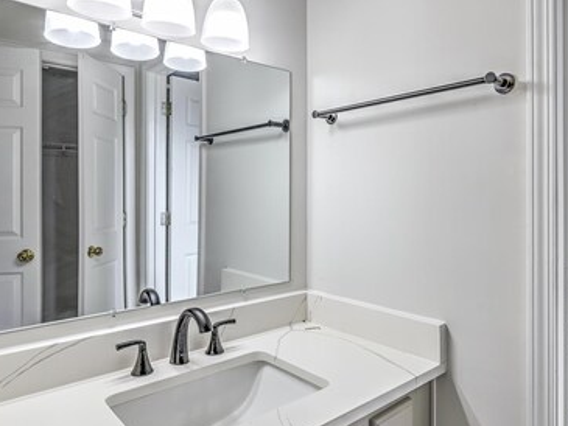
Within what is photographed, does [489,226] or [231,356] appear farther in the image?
[231,356]

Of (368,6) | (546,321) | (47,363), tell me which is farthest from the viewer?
(368,6)

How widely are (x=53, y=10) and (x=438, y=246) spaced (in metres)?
1.21

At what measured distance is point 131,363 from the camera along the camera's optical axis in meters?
1.33

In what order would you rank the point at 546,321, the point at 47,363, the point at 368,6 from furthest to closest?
the point at 368,6
the point at 47,363
the point at 546,321

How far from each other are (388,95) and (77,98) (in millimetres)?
899

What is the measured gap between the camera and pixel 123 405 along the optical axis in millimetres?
1188

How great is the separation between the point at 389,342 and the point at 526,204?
61 centimetres

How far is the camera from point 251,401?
1.37m

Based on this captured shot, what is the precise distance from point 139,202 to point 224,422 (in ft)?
2.23

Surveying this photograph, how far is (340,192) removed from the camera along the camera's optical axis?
1.57 metres

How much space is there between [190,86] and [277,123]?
1.13ft

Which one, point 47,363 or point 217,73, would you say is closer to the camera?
point 47,363

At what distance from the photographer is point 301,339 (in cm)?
150

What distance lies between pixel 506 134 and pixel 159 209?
103cm

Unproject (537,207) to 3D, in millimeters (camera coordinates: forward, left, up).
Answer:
(1016, -625, 13)

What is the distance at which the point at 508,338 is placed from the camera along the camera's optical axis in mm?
1103

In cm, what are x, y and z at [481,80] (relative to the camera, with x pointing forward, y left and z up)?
(107, -51, 34)

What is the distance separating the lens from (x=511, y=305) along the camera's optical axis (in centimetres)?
109

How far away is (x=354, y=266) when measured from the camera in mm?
1530

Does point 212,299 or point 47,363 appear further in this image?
point 212,299

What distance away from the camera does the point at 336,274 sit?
1603mm

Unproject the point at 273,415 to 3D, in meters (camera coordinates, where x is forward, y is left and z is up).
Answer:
(1.01, 0.02, -0.45)
